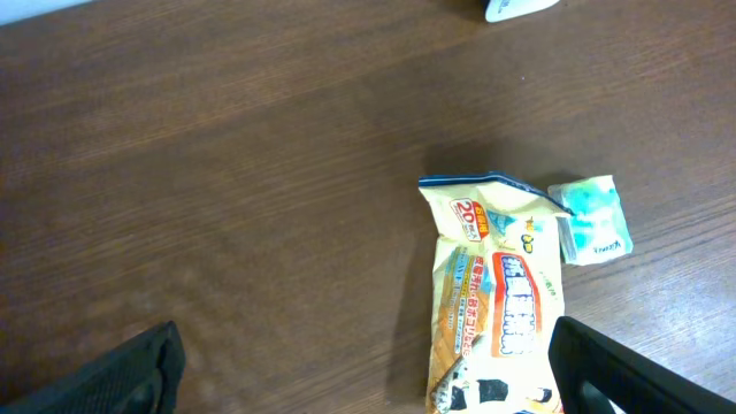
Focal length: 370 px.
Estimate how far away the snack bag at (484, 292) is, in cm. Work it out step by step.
Real span: about 10.7 cm
Endpoints: (434, 293), (561, 292)
Span in pixels = sqrt((561 - 434)^2 + (293 - 292)^2) = 127 px
Distance from the camera = focal length * real span / span in pixels = 370 * 10.7 / 127 = 31.2 cm
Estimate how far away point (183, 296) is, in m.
0.332
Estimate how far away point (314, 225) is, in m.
0.346
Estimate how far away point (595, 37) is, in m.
0.386
